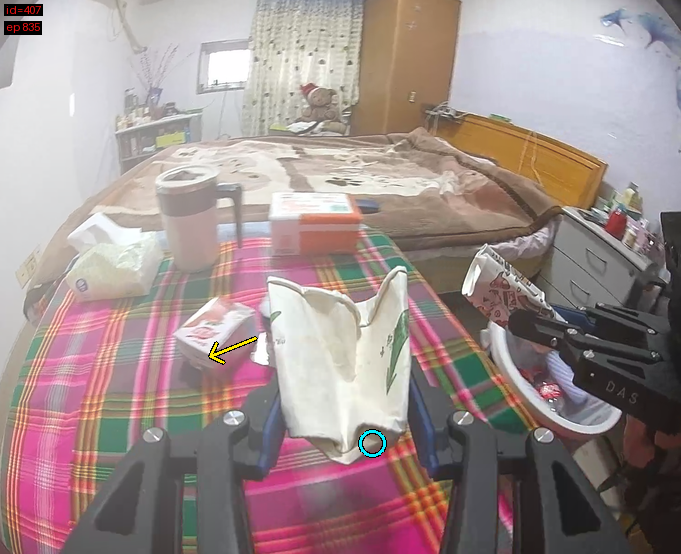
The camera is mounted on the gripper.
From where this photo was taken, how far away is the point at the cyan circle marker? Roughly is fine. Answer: 0.08 m
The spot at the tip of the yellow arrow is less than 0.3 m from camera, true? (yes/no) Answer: yes
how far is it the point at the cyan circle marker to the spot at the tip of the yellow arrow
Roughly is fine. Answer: 0.17 m
